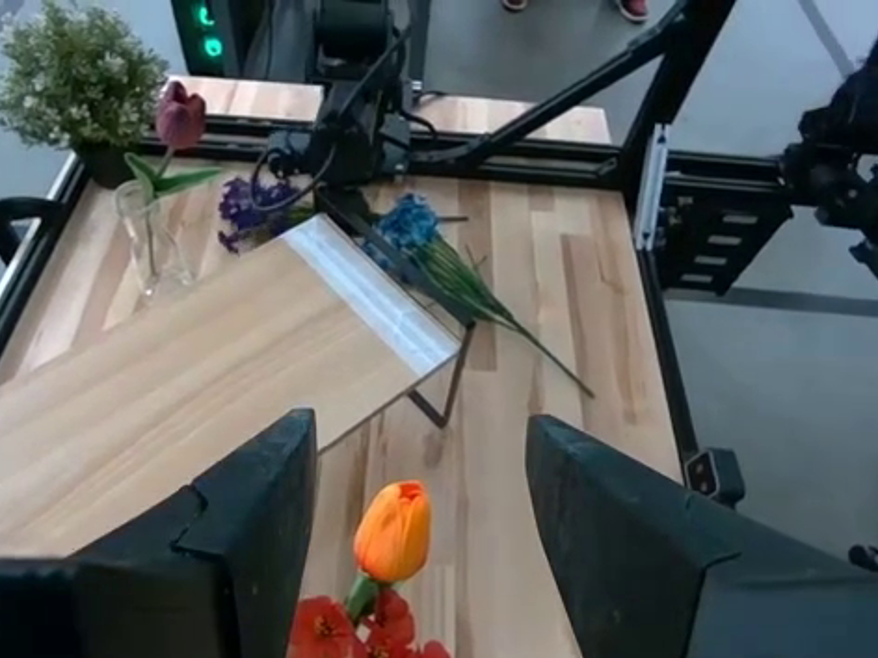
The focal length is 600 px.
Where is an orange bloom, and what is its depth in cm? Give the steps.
Position in the image: (395, 526)
Opposite edges: (389, 583), (395, 484)
Apparent size = sqrt((395 - 389)^2 + (583 - 484)^2) = 99 px
Physical size ≈ 4.7 cm
Depth = focal length * physical size / apparent size = 600 * 4.7 / 99 = 28.5 cm
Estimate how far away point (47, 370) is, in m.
0.47
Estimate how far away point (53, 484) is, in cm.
42.3
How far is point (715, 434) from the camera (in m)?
1.54
